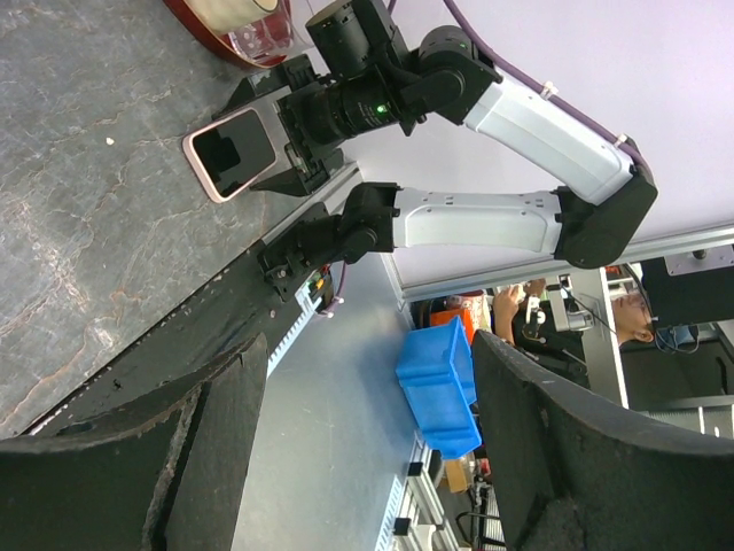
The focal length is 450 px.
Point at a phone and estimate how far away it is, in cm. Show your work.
Pixel: (231, 152)
Edges: (215, 122), (248, 185)
Apparent span = √((248 - 215)² + (185 - 122)²) = 71 px
True span ≈ 7.7 cm
Depth = focal length · true span / apparent span = 450 · 7.7 / 71 = 48.8 cm
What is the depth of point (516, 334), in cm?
159.8
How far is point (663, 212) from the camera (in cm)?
76.4
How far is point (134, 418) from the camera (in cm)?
8.0
